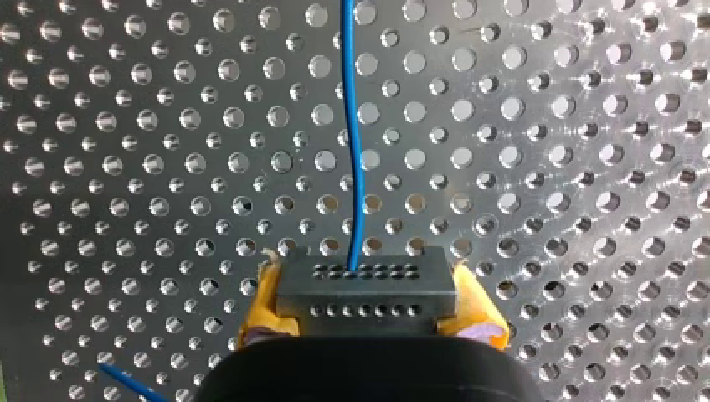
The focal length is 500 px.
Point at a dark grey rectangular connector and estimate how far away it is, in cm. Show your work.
Pixel: (387, 298)
Opposite edges: (276, 292), (454, 290)
Apparent span = sqrt((454 - 276)^2 + (292 - 290)^2) = 178 px
Actual span: about 4.2 cm
Depth = focal length * actual span / apparent span = 500 * 4.2 / 178 = 11.8 cm
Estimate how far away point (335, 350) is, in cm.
8.5
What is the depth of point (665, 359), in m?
0.229
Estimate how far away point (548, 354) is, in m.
0.234
